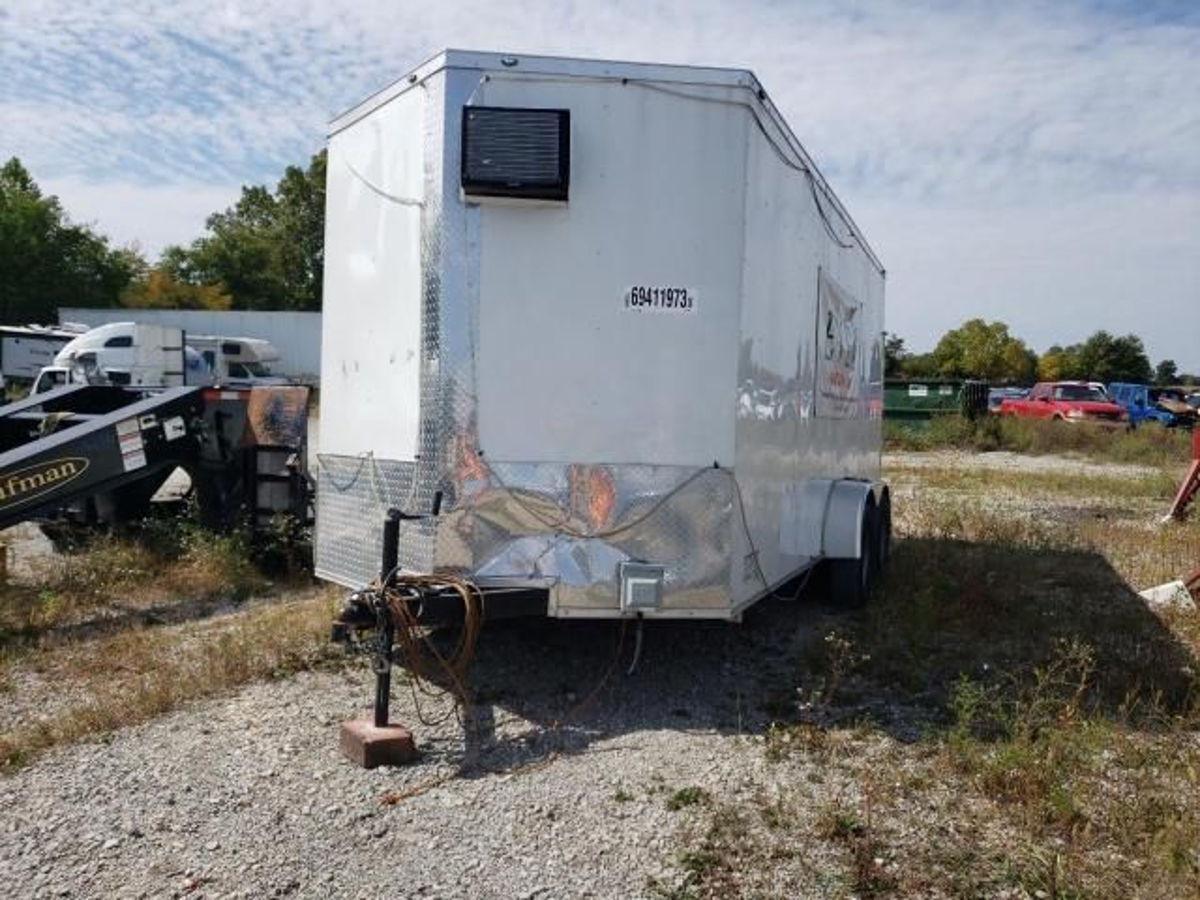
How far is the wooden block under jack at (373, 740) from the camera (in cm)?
488.3
